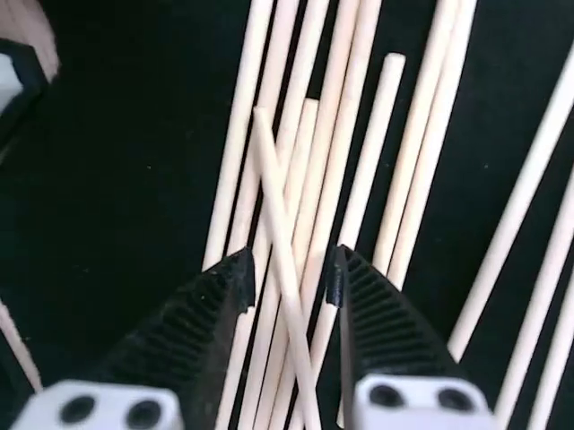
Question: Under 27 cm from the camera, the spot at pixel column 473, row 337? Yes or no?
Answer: yes

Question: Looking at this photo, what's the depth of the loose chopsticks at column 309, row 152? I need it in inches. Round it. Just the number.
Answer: 5

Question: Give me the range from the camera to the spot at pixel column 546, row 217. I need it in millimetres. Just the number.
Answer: 134

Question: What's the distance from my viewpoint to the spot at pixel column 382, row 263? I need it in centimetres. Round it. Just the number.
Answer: 14

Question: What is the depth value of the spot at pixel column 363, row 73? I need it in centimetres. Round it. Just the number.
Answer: 12

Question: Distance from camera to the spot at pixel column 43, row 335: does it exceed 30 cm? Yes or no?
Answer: no

